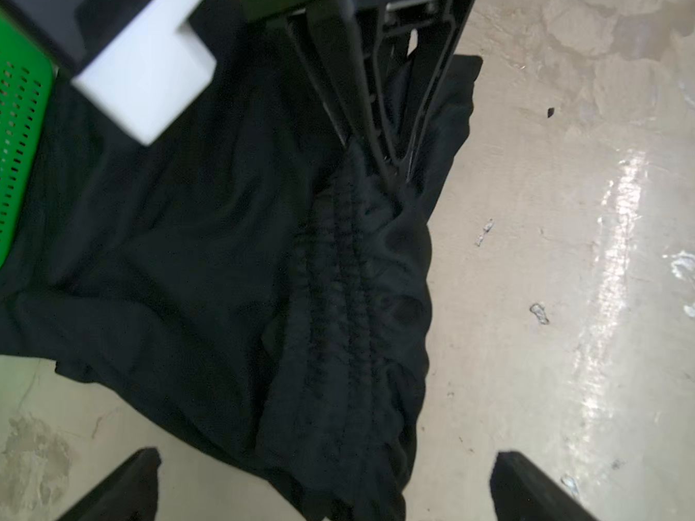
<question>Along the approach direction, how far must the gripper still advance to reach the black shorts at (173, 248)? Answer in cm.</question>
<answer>roughly 16.3 cm</answer>
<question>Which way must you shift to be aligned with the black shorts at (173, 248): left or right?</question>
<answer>left</answer>
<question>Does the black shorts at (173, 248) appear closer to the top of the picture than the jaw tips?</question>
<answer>yes</answer>
